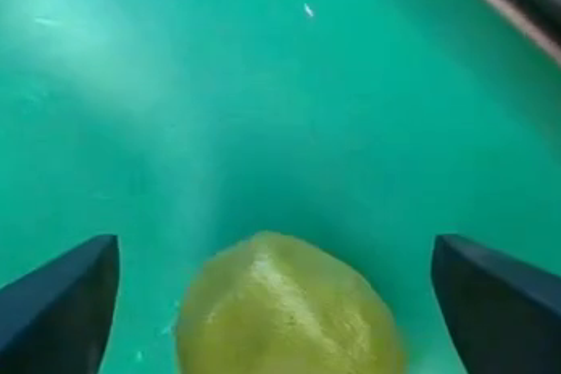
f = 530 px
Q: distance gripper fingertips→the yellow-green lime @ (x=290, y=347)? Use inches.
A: 0.7 in
